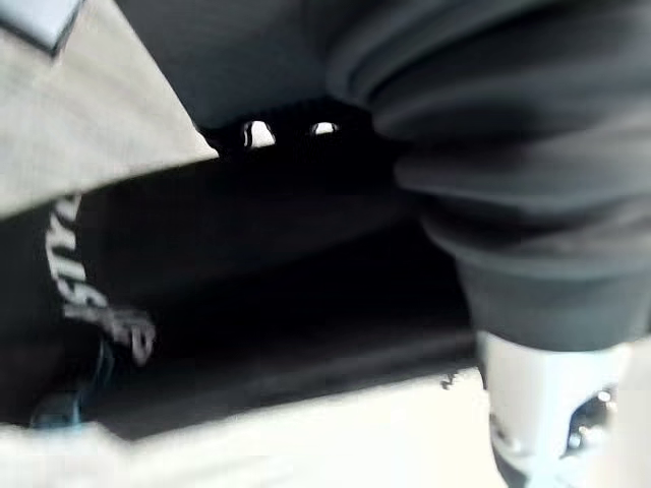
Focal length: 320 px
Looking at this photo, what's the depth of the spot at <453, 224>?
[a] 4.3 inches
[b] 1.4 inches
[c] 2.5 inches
[c] 2.5 inches
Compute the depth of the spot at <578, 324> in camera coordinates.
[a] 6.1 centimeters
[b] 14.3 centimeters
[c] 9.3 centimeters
[a] 6.1 centimeters
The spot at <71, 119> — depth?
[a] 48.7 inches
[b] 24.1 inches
[b] 24.1 inches
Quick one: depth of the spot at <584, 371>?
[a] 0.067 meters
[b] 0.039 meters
[a] 0.067 meters
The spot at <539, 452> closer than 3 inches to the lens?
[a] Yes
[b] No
[b] No
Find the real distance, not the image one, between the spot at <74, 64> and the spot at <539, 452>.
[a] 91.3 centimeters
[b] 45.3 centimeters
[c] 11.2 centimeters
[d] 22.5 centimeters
[a] 91.3 centimeters
